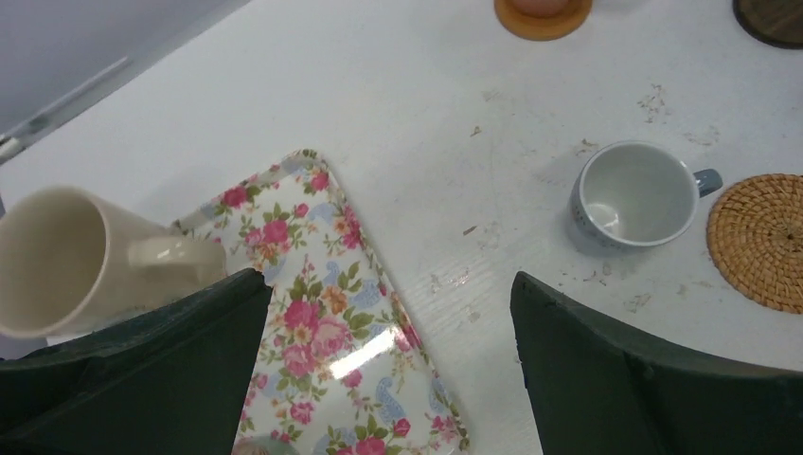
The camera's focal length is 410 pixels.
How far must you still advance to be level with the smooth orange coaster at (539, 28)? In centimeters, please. Around 30.6 cm
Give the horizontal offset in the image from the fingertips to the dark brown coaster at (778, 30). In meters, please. Right by 0.321 m
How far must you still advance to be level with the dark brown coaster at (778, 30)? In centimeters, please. Around 27.0 cm
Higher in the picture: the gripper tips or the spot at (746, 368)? The gripper tips
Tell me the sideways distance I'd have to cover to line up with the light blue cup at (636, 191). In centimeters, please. Right by 18.0 cm
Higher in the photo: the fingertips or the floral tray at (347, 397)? The fingertips
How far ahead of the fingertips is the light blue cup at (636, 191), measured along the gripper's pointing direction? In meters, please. Around 0.134 m
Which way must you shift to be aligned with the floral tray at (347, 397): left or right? Left
